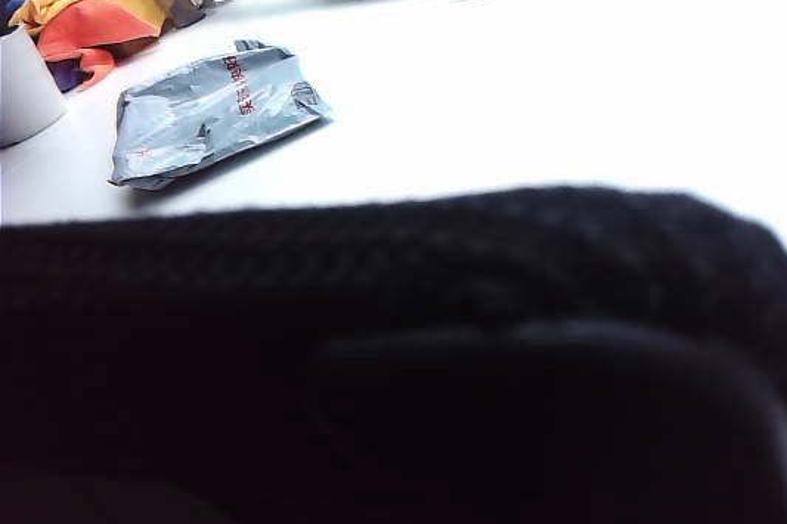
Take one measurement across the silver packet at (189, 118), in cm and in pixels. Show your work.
True size ≈ 20.8 cm
Endpoints: (113, 151), (302, 71)
Size in the image = √((302 − 113)² + (151 − 71)²) = 205 px
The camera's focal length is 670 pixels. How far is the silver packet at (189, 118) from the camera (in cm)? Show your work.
Depth = focal length × true size ÷ size in the image = 670 × 20.8 ÷ 205 = 68.0 cm
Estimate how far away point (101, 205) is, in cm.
71.2
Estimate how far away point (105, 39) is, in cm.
119.4
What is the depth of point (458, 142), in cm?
56.0
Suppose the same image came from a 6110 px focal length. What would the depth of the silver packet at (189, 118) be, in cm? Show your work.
Depth = focal length × true size ÷ size in the image = 6110 × 20.8 ÷ 205 = 619.9 cm
